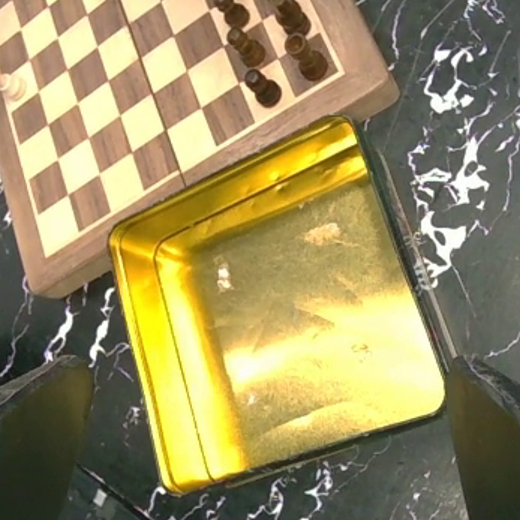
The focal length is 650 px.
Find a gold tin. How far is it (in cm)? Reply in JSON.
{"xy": [271, 313], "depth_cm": 40.7}
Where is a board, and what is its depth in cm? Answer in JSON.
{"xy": [135, 116], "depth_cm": 44.2}
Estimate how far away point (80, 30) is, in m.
0.475
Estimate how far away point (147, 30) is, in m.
0.448
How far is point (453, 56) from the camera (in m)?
0.384
